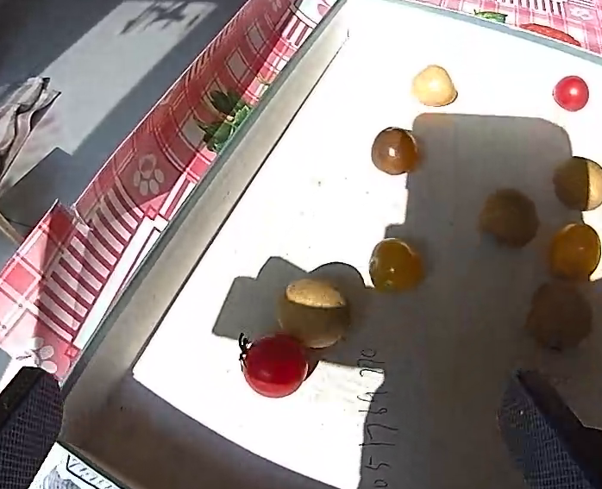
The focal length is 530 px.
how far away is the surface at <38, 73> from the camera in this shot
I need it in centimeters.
126
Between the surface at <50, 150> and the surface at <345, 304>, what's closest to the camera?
surface at <345, 304>
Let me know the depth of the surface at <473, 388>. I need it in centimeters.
19
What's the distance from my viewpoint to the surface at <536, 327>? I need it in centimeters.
19
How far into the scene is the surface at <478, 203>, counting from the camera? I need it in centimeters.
24
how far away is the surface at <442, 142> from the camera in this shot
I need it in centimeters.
26
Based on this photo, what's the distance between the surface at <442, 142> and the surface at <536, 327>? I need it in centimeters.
11
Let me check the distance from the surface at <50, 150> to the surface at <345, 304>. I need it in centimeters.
109
